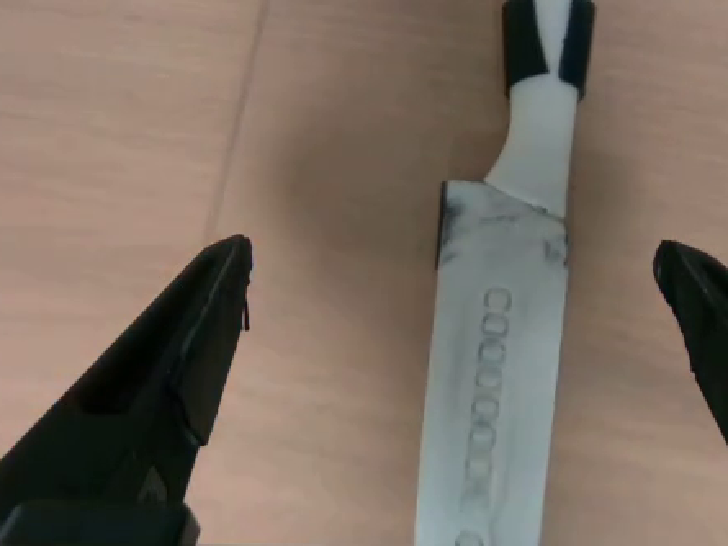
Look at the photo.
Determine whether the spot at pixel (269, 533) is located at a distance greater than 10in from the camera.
no
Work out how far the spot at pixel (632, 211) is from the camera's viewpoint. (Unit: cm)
Roughly 18.1cm.
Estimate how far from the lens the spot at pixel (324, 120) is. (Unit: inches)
The depth is 8.0in.
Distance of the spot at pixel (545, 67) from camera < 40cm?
yes
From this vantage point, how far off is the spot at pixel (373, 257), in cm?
Somewhere near 19.2cm.
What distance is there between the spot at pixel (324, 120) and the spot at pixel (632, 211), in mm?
Approximately 118mm.
